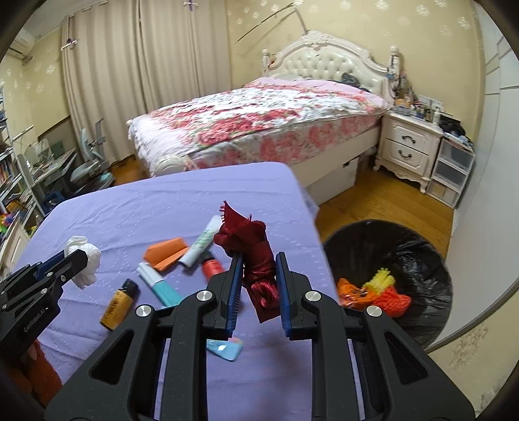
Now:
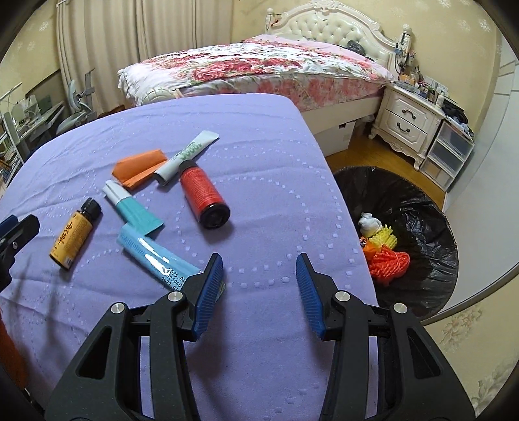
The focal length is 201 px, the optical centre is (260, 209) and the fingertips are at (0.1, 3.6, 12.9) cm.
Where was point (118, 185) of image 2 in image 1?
[150, 267]
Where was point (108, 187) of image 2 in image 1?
[142, 269]
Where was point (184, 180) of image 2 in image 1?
[205, 269]
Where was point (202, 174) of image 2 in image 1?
[219, 266]
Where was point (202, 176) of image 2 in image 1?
[219, 268]
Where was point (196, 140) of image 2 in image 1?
[210, 227]
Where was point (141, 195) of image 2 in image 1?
[171, 277]
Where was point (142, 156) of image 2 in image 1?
[167, 244]
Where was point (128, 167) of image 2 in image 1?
[157, 253]
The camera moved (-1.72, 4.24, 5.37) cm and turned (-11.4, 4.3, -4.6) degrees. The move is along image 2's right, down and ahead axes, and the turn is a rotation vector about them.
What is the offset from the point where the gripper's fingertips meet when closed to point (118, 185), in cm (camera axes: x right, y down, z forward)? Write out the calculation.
Same point in image 1: (150, 267)
Lens distortion: too large to triangulate
Depth ≈ 16.2 cm
Right of the camera ≈ -14.1 cm
Down from the camera ≈ -2.4 cm
From the fingertips = (right, down, depth) − fingertips = (-14.1, -2.4, 16.2) − (0.1, 3.6, 12.9) = (-14.2, -6.0, 3.3) cm
Would the fingertips close on that exact spot? no
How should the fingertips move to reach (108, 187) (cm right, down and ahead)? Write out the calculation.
Same point in image 1: (142, 269)
Lens distortion: too large to triangulate
Depth ≈ 15.5 cm
Right of the camera ≈ -14.9 cm
Down from the camera ≈ -2.2 cm
From the fingertips = (right, down, depth) − fingertips = (-14.9, -2.2, 15.5) − (0.1, 3.6, 12.9) = (-15.0, -5.8, 2.6) cm
Would the fingertips close on that exact spot? no
